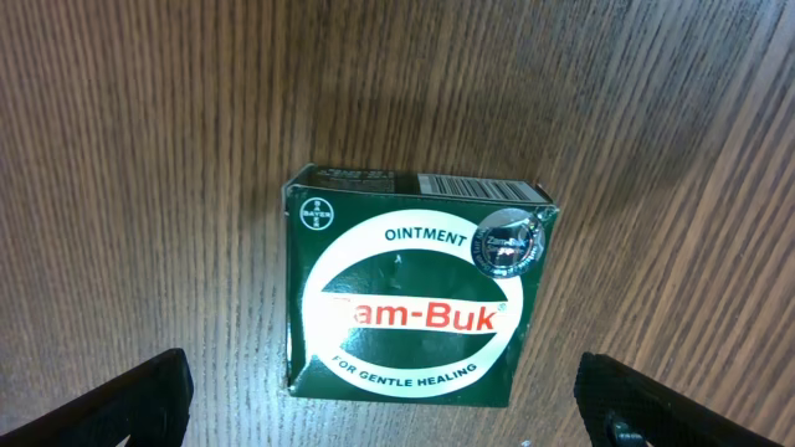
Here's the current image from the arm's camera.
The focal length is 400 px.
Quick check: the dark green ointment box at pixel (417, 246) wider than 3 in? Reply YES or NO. NO
